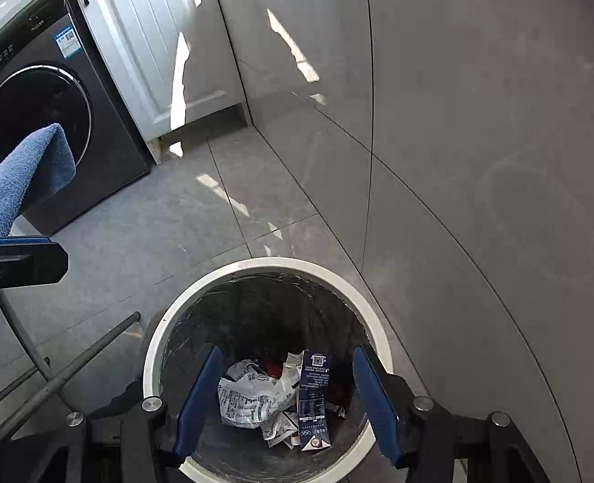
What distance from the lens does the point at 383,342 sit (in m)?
0.237

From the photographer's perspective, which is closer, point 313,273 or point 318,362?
point 313,273

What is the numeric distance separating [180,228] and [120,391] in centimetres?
46.4

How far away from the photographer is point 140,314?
0.594 meters

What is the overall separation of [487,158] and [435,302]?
218 millimetres

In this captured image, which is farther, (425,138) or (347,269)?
(347,269)

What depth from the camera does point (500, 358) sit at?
0.217 metres

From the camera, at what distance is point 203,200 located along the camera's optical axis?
80.4cm

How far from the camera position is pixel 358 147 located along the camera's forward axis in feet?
1.222

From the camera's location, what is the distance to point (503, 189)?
0.551 ft

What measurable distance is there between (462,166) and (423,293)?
0.670ft

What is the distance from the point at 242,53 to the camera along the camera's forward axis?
70.1 cm

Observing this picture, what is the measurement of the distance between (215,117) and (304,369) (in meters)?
1.080

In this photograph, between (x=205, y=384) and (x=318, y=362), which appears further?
(x=318, y=362)

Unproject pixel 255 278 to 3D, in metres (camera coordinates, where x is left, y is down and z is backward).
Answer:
(0.048, 0.041, -0.316)

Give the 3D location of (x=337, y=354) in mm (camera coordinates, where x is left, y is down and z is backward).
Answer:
(-54, 145, -342)

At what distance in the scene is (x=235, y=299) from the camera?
33.0cm

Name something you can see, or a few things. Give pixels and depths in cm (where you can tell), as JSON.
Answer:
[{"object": "dark blue printed packet", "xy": [315, 400], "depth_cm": 31.6}, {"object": "white cabinet", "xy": [155, 38]}, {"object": "metal rack", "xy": [64, 371]}, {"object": "dark washing machine", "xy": [47, 111]}]
